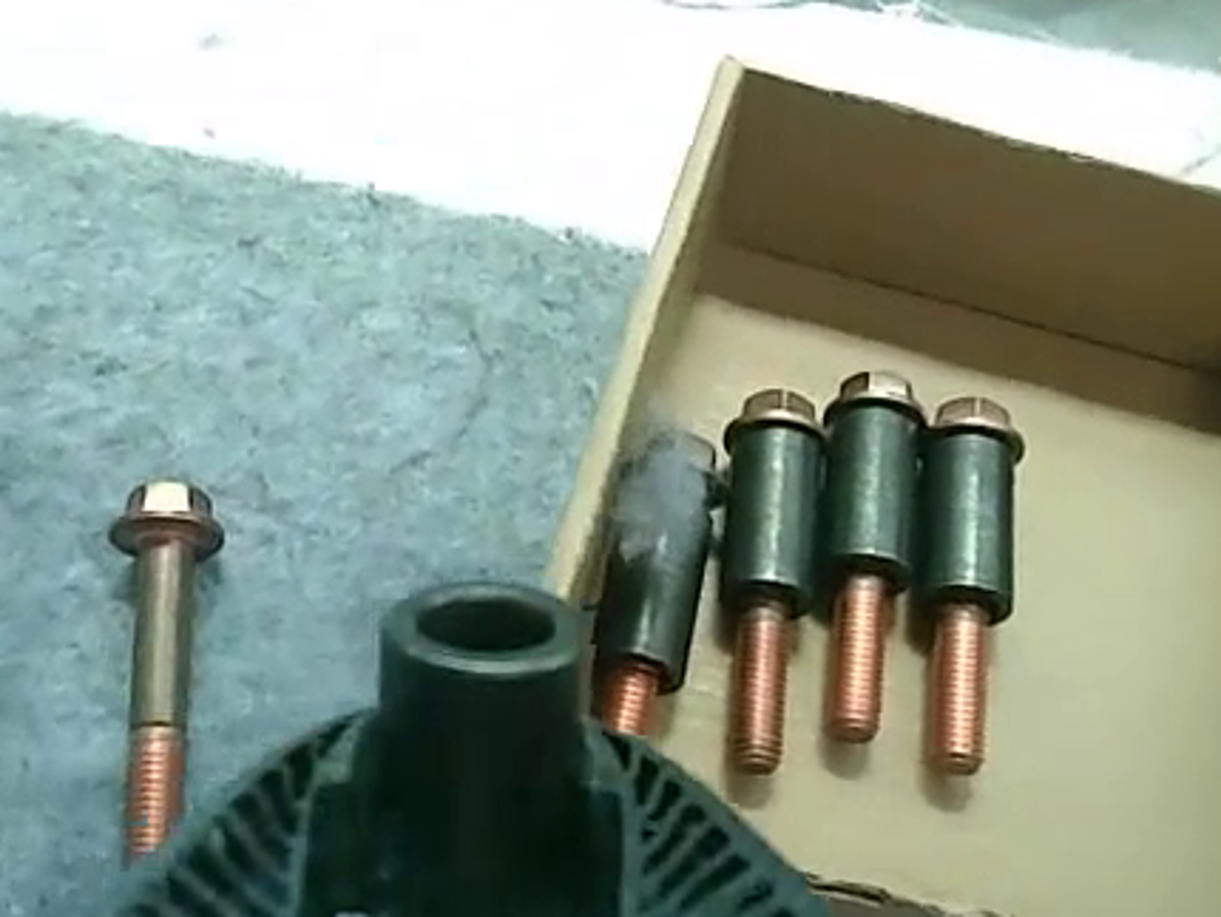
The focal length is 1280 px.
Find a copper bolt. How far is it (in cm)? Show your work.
Pixel: (961, 628)
Opposite edges: (955, 773), (962, 606)
Apparent span = sqrt((962 - 955)^2 + (773 - 606)^2) = 167 px
Actual span: about 3.1 cm
Distance from the camera = focal length * actual span / apparent span = 1280 * 3.1 / 167 = 23.8 cm
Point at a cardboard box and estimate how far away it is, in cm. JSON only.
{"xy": [1171, 875], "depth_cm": 23.0}
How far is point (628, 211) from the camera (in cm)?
30.0
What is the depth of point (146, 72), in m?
0.309
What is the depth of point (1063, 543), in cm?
26.3
